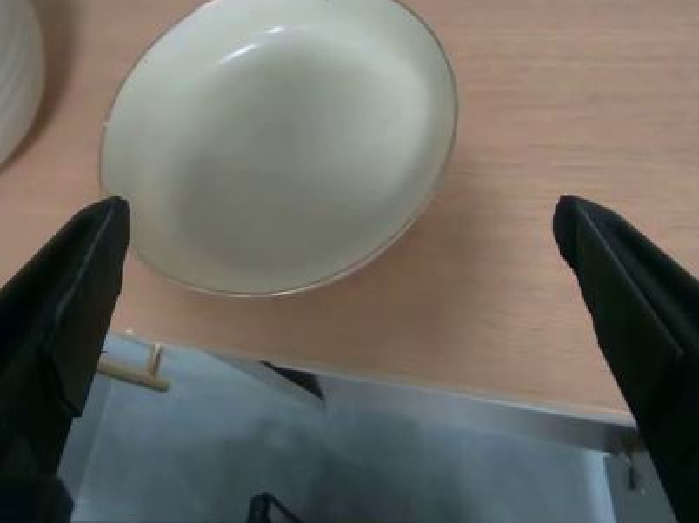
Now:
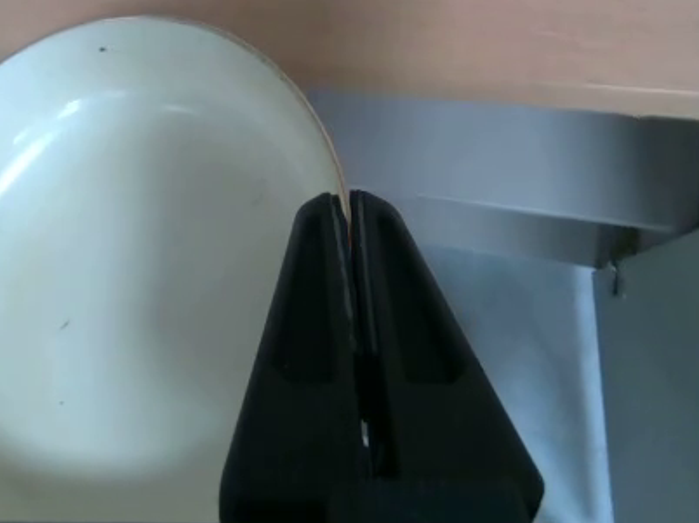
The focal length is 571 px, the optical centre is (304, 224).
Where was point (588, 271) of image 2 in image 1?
[600, 456]
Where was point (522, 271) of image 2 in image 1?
[533, 456]
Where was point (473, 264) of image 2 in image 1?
[483, 447]
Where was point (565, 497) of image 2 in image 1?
out of view
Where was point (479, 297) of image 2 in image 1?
[490, 484]
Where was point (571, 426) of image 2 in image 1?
out of view
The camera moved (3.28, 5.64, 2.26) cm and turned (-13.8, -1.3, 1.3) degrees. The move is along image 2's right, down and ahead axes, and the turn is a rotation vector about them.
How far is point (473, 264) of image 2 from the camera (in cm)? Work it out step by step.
In image 1: (483, 447)
Lens distortion: small
With the camera's turn undone = (483, 447) rotated by (13.8, 1.3, -1.3) degrees = (489, 297)
Shift in y = 297 - 264 = 33 px
Pixels from centre = 297 - 224 = 73 px
Depth = (focal length × move down - pixels from centre × move ahead) / shift = (571 × 5.64 - 73 × 2.26) / 33 = (3220.44 - 164.98) / 33 = 3055.46 / 33 = 92.6 cm
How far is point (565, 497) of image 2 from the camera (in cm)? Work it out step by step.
In image 1: out of view, so can't triangulate
Depth by eye ≈ 83.4 cm
